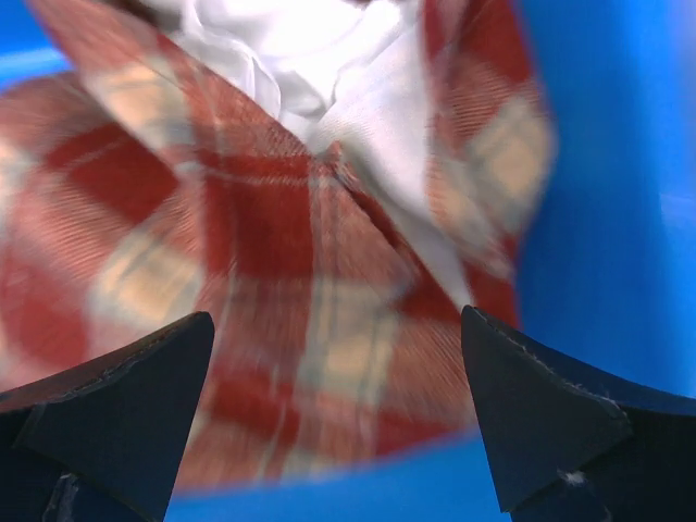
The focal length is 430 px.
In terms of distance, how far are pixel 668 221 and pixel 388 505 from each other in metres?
0.166

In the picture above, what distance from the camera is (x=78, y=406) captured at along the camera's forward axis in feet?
0.254

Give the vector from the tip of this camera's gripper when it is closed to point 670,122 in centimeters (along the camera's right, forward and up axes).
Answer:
(13.9, 2.4, 7.7)

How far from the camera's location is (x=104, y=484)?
0.085m

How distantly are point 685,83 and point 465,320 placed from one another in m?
0.138

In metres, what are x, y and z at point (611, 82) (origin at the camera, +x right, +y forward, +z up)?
(0.118, 0.186, 0.080)

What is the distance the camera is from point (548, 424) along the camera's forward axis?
8.3cm

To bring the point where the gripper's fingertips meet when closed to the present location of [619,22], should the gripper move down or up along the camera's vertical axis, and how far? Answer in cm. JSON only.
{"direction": "up", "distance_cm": 12.2}

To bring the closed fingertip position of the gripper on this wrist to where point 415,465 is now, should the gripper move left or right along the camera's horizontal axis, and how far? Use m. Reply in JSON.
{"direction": "right", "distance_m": 0.037}

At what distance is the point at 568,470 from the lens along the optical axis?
0.248ft

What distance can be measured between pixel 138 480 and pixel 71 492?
0.082 feet

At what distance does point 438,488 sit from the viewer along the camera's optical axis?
0.182 metres

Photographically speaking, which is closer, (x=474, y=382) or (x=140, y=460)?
(x=140, y=460)

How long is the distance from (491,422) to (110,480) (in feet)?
0.305

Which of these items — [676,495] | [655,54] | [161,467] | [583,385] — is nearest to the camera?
[676,495]

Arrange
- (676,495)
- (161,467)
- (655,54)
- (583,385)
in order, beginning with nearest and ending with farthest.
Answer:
(676,495) → (583,385) → (161,467) → (655,54)

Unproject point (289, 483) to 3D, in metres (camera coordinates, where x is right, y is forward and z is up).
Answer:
(-0.024, 0.188, -0.097)

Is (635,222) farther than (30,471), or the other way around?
(635,222)

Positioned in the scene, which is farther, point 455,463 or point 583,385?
point 455,463

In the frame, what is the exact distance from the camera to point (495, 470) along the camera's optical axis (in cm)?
11.4

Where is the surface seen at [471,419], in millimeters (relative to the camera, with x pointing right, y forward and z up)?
(58, 195, -71)

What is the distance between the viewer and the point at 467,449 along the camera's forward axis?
19.0 centimetres

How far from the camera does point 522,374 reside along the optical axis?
0.312 feet

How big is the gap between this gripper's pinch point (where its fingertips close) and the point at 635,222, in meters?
0.141

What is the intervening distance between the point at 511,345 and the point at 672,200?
0.125 m

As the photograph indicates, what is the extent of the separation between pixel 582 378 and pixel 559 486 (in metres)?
0.021

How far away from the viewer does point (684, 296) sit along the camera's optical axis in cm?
17.1
